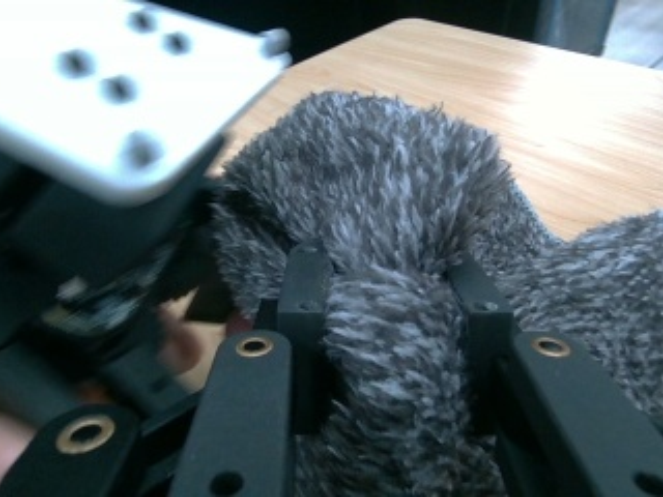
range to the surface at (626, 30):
201.6 centimeters
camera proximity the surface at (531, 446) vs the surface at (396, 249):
The surface at (531, 446)
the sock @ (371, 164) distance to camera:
10.0 centimeters
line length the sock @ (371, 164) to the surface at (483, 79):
40.8 centimeters
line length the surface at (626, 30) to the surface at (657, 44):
20.0 centimeters
